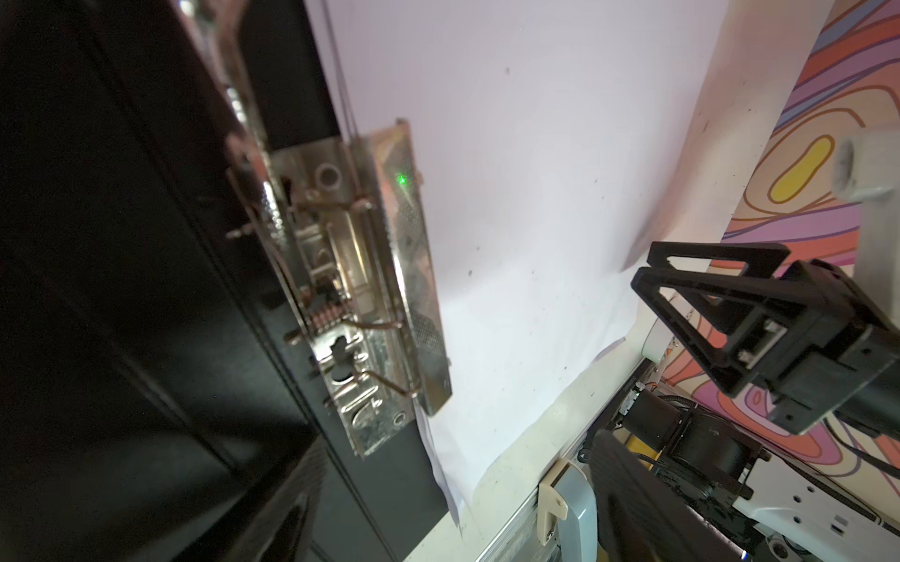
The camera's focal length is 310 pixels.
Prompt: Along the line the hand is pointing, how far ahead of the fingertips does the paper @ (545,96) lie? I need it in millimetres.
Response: approximately 47 mm

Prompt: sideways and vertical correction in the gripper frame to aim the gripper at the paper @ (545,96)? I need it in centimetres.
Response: 3.0 cm to the right / 9.1 cm up

